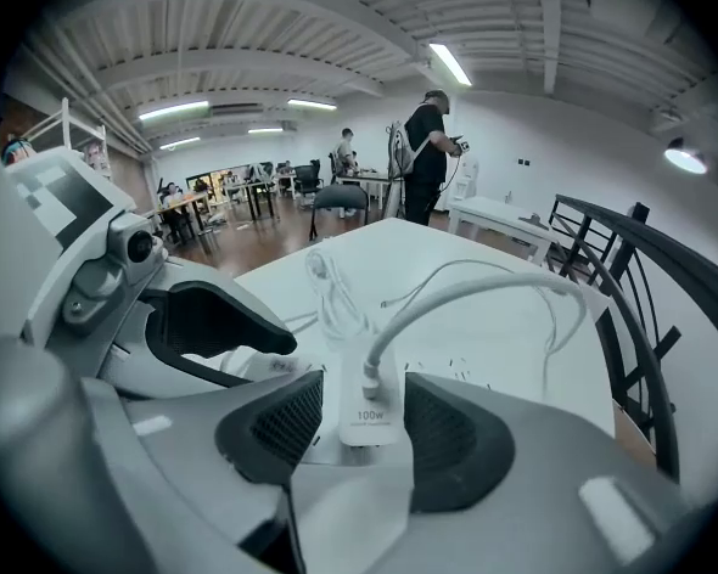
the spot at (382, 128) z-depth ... 315.9 centimeters
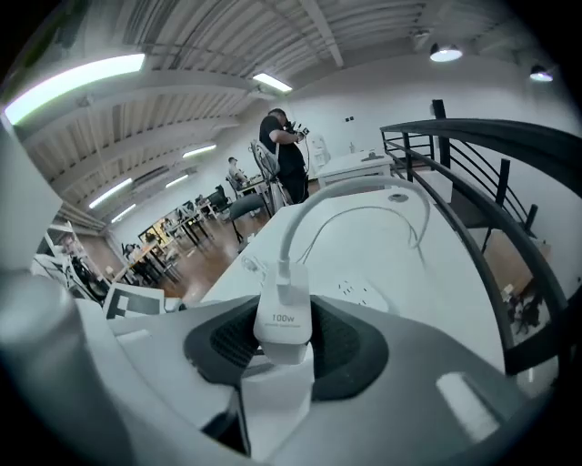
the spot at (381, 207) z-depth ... 36.4 centimeters
